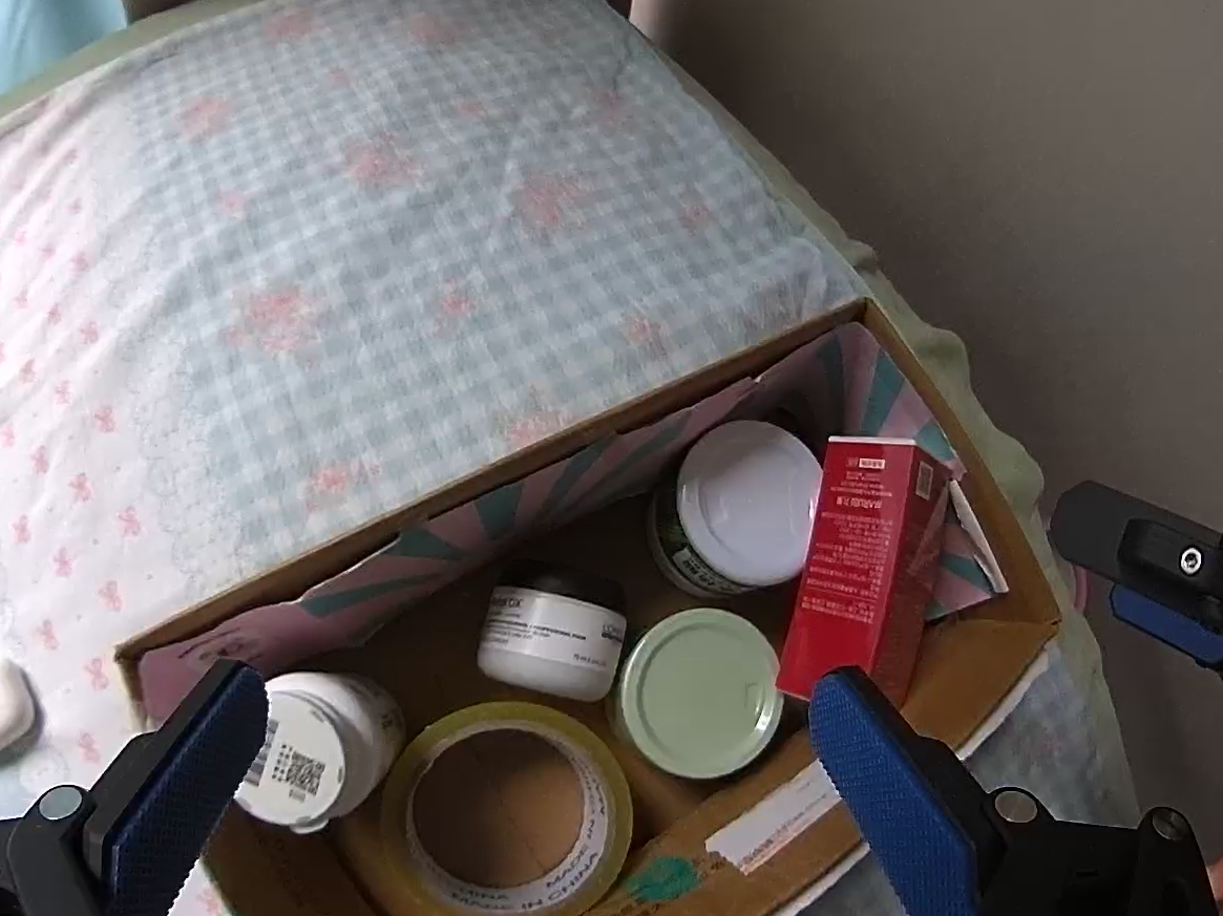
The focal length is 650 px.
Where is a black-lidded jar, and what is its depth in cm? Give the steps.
Pixel: (554, 632)
Edge pixels: (487, 614), (624, 647)
Size in pixels = √((624 − 487)² + (647 − 614)²) = 141 px
Real size ≈ 5.4 cm
Distance from the camera = focal length × real size / size in pixels = 650 × 5.4 / 141 = 24.9 cm
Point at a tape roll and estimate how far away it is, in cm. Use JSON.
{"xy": [507, 817], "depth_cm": 25.3}
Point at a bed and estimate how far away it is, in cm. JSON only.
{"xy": [332, 209], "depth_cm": 33.9}
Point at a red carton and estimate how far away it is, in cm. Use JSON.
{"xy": [862, 581], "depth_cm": 21.8}
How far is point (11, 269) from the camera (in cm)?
30.7
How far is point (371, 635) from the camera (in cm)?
26.8
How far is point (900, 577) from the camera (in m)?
0.212
